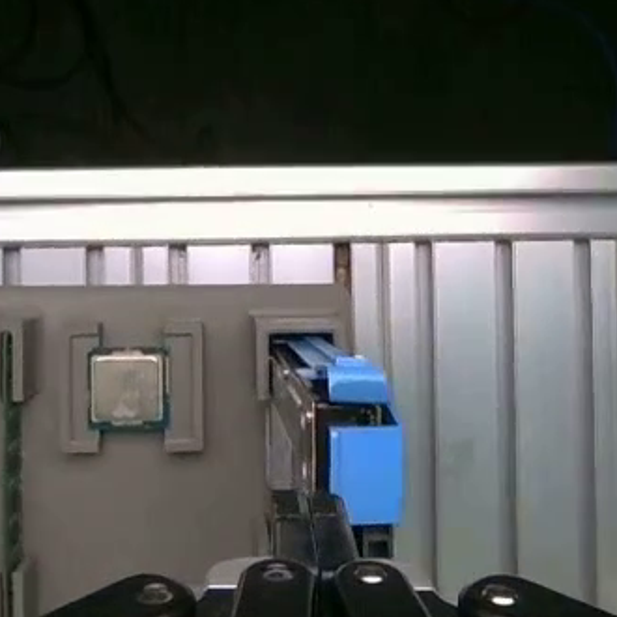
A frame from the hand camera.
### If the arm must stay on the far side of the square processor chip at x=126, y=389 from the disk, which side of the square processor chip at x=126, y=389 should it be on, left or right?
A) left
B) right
A

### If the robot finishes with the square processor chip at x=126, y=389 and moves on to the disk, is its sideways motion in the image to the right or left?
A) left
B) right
B

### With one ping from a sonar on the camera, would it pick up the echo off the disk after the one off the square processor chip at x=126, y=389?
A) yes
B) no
B

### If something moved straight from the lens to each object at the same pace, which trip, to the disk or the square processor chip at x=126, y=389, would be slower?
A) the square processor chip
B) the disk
A

